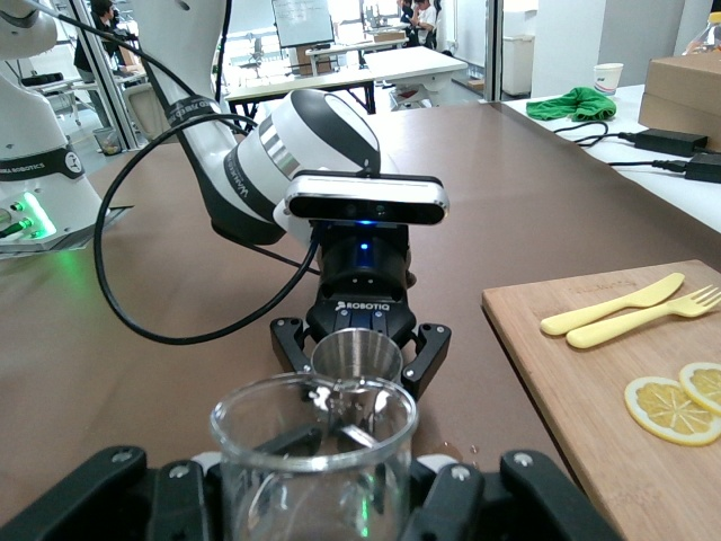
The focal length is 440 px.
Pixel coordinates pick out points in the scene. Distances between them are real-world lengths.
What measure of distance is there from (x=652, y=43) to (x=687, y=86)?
1.987 meters

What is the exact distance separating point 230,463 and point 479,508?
5.9 centimetres

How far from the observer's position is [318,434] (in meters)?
0.145

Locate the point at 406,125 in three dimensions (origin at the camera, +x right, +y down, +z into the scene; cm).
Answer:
(11.9, -41.1, 121.9)

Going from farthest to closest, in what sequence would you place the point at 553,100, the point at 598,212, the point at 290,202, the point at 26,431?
the point at 553,100 → the point at 598,212 → the point at 26,431 → the point at 290,202

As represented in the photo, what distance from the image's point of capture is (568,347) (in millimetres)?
373

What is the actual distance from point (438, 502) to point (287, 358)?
18.0 centimetres

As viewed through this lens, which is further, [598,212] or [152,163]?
[152,163]

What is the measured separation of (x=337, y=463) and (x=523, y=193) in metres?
0.689

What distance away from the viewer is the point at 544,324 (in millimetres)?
392

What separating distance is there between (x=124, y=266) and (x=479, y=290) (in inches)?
20.53

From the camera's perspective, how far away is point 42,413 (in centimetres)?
40.7

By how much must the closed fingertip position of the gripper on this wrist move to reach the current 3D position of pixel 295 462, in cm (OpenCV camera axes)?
(-0.5, -1.5, -6.1)

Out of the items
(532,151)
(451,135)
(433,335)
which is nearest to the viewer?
(433,335)

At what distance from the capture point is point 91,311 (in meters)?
0.555

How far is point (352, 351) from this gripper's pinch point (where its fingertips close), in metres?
0.085

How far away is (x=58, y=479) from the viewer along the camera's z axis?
1.119 feet

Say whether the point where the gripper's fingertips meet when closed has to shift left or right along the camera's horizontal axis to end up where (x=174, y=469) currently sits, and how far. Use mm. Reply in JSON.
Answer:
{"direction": "left", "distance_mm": 38}

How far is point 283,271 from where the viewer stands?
588mm

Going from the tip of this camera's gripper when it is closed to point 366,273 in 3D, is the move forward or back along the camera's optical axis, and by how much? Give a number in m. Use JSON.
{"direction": "forward", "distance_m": 0.149}

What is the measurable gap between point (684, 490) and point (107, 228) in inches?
35.26

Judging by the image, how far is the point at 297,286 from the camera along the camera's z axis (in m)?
0.549

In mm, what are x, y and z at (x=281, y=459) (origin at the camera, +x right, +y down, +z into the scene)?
(-20, 44, 103)

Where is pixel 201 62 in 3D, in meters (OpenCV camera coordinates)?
(-0.157, -0.203, 0.417)

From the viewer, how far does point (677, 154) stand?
2.573ft

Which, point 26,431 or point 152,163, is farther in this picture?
point 152,163

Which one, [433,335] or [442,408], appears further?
[442,408]
